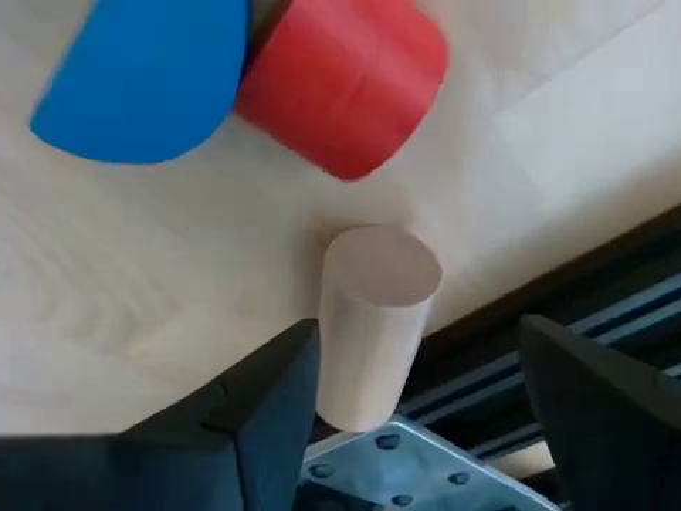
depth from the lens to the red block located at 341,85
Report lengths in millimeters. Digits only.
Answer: 76
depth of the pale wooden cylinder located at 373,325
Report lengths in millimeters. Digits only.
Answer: 113
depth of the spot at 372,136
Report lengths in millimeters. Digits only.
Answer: 81
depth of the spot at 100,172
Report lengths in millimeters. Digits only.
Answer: 109
